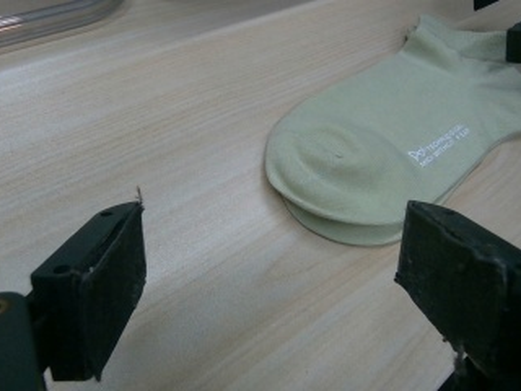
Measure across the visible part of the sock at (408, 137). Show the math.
True span ≈ 8.3 cm
Endpoints: (361, 73), (448, 193)
Span in pixels = √((448 − 361)² + (193 − 73)²) = 148 px
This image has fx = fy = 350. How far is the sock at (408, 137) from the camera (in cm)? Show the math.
Depth = focal length × true span ÷ span in pixels = 350 × 8.3 ÷ 148 = 19.6 cm
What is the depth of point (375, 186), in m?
0.165
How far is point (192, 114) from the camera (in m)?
0.166
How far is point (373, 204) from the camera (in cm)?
15.9
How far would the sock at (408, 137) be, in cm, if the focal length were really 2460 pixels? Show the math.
Depth = focal length × true span ÷ span in pixels = 2460 × 8.3 ÷ 148 = 138.0 cm
